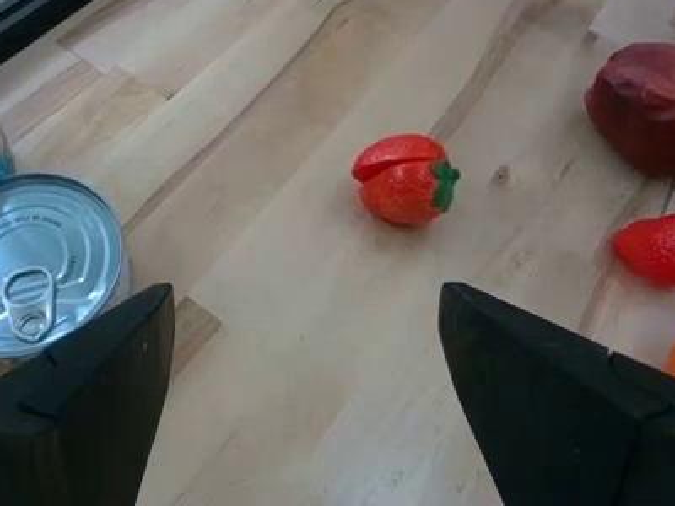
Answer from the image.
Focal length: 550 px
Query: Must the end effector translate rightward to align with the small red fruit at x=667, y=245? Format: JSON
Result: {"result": true}
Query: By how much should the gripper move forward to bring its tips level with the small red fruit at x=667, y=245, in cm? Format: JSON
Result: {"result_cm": 14}
